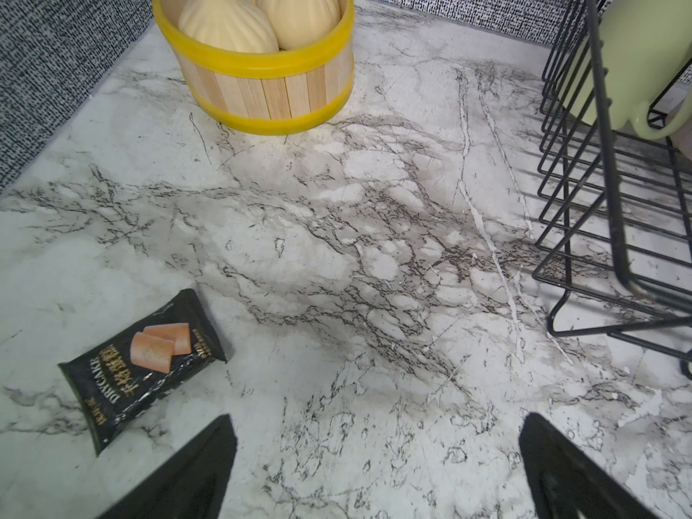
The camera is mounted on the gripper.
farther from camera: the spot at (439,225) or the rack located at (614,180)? The spot at (439,225).
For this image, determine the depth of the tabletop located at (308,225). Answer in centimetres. 23.8 cm.
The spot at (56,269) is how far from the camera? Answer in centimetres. 21.9 cm.
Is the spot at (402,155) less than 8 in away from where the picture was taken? No.
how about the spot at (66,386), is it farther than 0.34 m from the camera No.
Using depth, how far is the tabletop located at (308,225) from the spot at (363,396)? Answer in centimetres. 12.8 cm.
